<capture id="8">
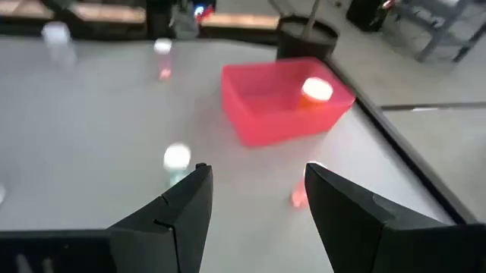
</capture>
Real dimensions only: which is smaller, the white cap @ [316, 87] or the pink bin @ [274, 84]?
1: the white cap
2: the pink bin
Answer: 1
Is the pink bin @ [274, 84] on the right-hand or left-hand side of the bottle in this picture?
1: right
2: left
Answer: 1
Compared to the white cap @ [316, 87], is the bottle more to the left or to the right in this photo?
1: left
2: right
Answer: 1
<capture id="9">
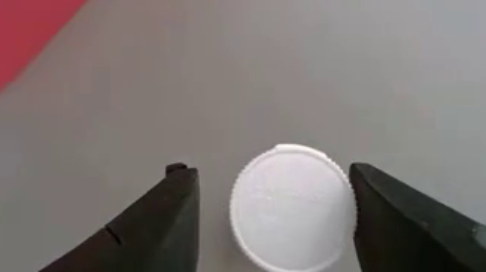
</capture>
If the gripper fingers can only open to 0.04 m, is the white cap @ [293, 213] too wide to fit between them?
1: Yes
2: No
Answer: 2
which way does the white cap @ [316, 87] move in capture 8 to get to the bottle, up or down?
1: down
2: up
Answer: 2
